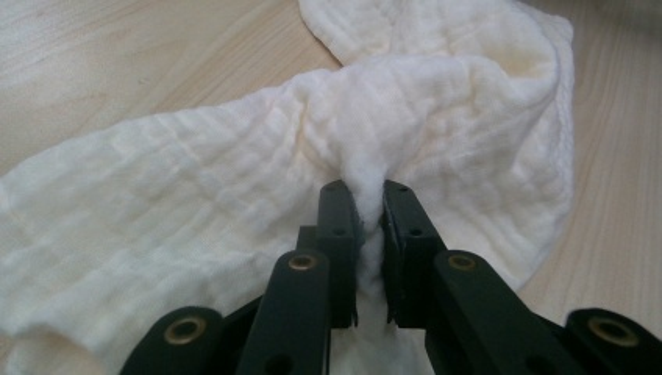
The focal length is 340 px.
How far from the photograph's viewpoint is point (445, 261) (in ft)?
0.23

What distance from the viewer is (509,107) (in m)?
0.12

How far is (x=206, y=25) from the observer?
0.15 meters

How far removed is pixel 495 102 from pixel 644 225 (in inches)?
3.40

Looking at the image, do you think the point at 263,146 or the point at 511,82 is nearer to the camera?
the point at 263,146

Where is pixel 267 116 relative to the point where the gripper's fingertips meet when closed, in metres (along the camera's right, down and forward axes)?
(-0.032, -0.031, 0.003)

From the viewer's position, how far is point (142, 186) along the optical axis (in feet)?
0.30

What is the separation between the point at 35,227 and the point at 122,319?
1.30 inches

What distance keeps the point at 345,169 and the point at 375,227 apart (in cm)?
2.1

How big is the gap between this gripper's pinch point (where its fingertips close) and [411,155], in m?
0.02

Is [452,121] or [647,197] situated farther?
[647,197]

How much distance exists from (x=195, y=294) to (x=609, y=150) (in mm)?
190

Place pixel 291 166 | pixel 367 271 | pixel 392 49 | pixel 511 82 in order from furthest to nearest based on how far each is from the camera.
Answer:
pixel 392 49 > pixel 511 82 > pixel 291 166 > pixel 367 271

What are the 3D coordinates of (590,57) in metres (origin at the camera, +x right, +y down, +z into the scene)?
(0.157, -0.078, 0.202)

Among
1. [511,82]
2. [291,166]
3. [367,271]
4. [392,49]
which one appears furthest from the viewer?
[392,49]

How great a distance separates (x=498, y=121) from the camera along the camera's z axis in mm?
122

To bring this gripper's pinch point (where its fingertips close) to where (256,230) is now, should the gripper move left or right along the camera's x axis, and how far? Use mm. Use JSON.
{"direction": "left", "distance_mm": 31}

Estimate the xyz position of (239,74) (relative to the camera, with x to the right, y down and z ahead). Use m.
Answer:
(-0.037, -0.047, 0.141)

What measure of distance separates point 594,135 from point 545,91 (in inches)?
2.15

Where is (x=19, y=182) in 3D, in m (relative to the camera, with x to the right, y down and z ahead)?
(-0.078, -0.001, 0.084)

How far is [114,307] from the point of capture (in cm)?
7.9

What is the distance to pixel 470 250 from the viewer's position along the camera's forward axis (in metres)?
0.10

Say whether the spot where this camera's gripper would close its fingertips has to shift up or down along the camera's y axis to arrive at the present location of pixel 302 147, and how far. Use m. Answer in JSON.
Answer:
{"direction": "up", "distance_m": 0.020}

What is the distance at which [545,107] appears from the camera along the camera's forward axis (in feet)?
0.45

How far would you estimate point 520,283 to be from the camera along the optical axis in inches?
3.99

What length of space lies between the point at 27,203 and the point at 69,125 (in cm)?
4.1

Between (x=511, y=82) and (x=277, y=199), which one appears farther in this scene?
(x=511, y=82)
